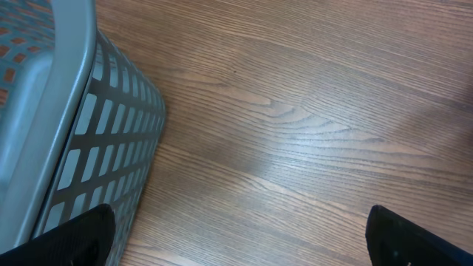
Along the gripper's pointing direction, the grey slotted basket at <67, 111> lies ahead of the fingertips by 5.2 cm.
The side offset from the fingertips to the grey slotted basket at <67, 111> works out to 9.3 cm left.
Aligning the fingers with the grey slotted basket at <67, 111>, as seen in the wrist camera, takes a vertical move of 2.6 cm up.
